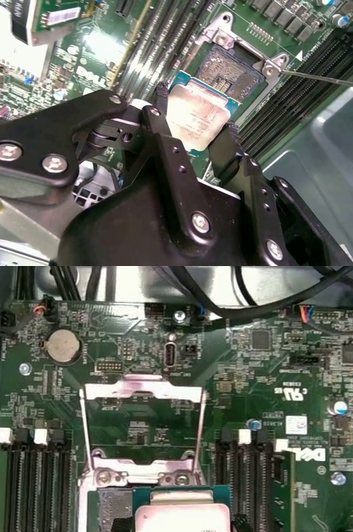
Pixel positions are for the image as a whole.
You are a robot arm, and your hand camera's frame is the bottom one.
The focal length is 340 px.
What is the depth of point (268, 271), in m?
0.231
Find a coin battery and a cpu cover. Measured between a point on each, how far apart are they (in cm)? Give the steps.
Coin battery: at (63, 343), depth ≈ 20.5 cm
Cpu cover: at (140, 390), depth ≈ 20.8 cm
Offset across the image ≈ 5.4 cm
Depth offset = 20.8 - 20.5 = 0.3 cm
Straight-line distance = √(offset across the image² + depth offset²) = √(5.4² + 0.3²) = 5.4 cm
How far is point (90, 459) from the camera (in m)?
0.202
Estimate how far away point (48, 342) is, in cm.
20.5
